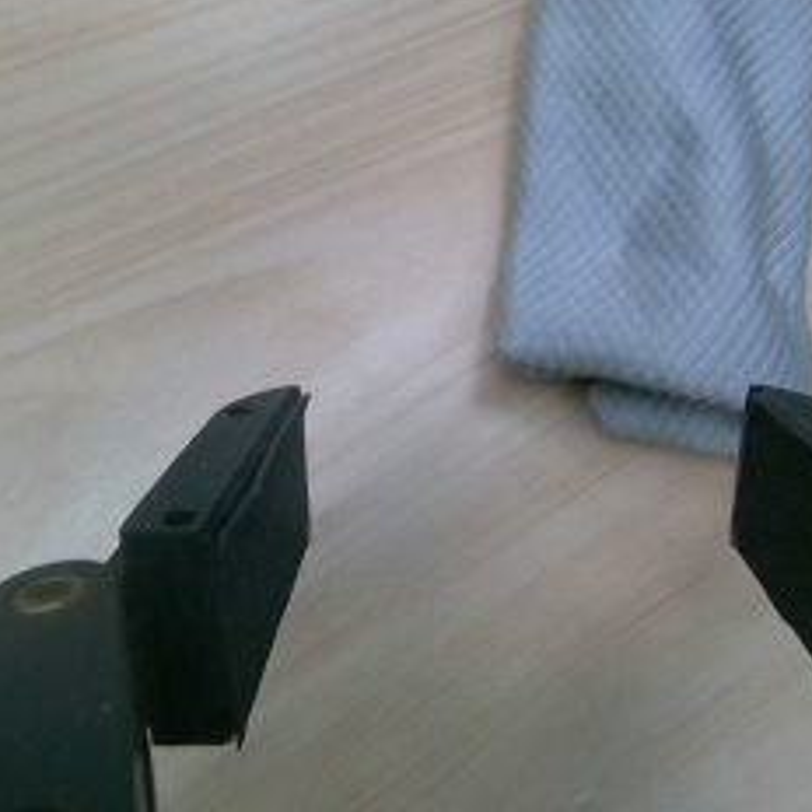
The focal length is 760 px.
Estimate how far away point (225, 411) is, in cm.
9.2
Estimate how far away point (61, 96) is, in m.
0.157
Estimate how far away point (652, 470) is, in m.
0.153
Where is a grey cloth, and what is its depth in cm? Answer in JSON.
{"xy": [677, 57], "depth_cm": 15.8}
